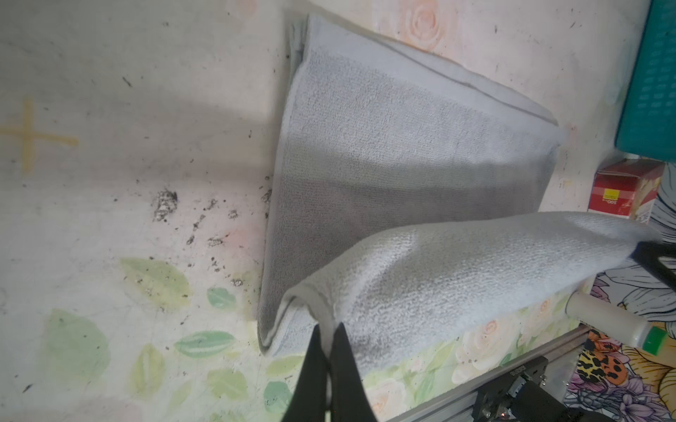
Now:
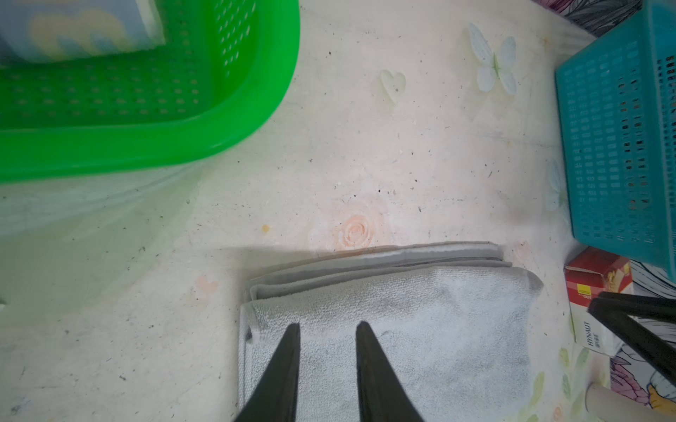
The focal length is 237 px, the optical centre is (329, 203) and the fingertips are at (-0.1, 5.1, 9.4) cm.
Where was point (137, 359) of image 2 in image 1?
[147, 64]
